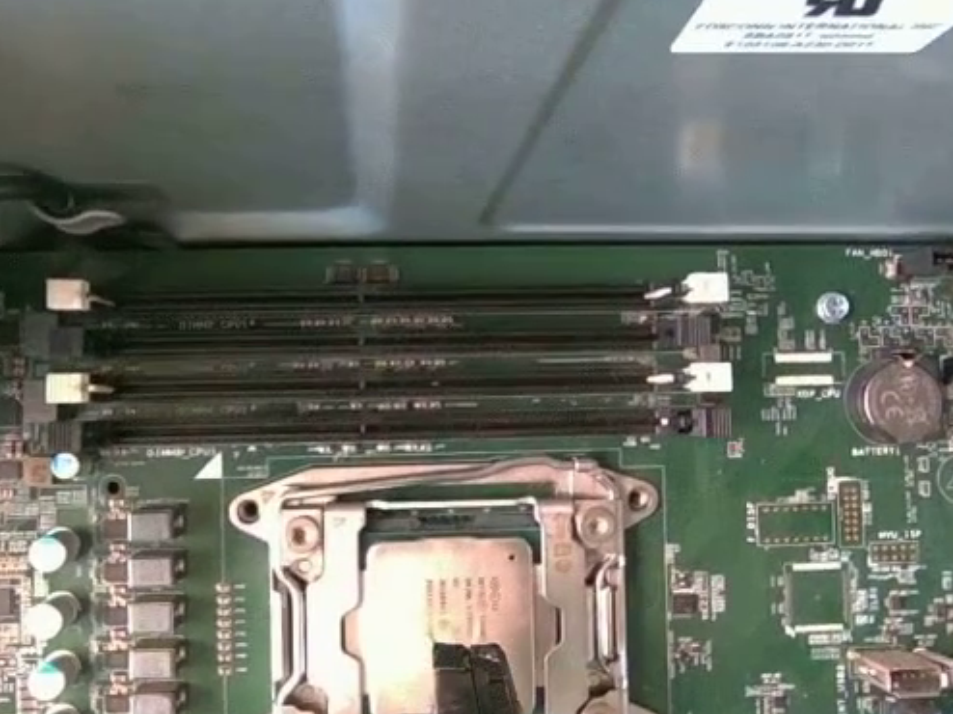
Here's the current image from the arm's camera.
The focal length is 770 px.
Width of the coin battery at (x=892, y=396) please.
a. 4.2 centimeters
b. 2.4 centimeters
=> b
